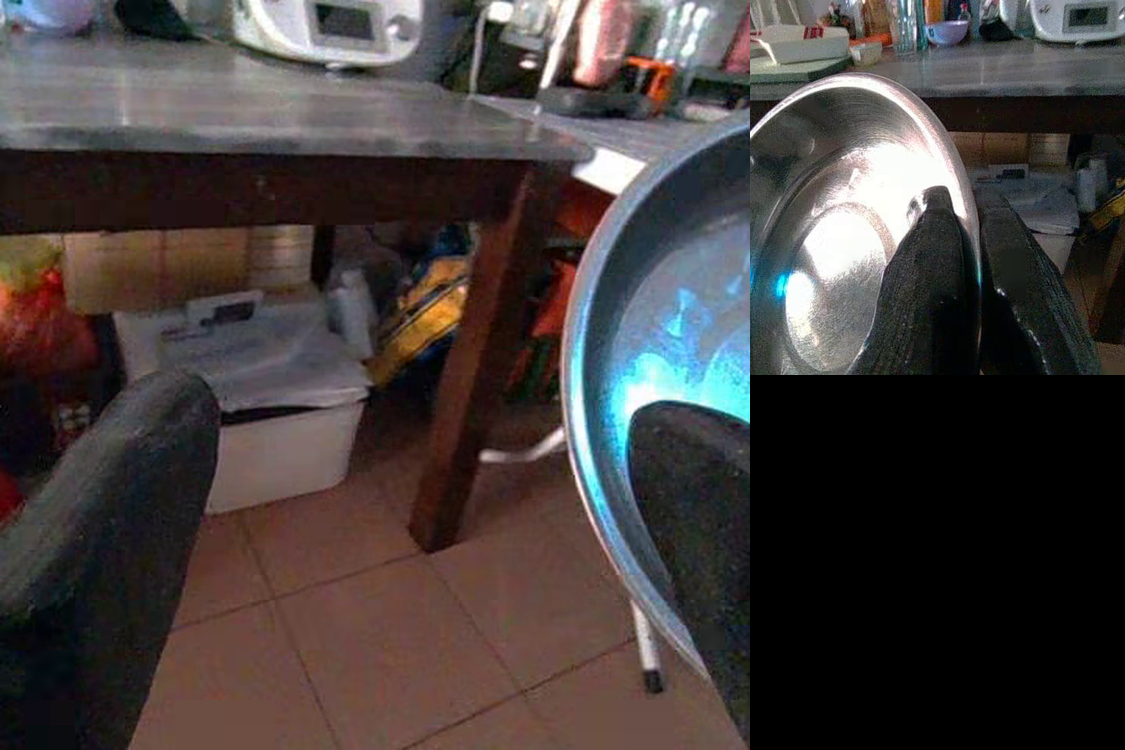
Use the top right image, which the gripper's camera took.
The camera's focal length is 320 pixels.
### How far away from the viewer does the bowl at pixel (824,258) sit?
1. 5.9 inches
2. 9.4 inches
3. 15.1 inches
1.

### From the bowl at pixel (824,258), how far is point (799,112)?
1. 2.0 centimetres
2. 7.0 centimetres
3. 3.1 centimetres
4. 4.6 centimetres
2.

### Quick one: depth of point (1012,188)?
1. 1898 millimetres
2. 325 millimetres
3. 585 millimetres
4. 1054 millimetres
4.

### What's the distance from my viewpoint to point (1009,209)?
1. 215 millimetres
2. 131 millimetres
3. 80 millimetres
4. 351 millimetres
3.

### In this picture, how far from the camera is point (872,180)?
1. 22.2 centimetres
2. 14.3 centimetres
2.

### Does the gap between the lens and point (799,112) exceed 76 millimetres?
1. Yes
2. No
1.

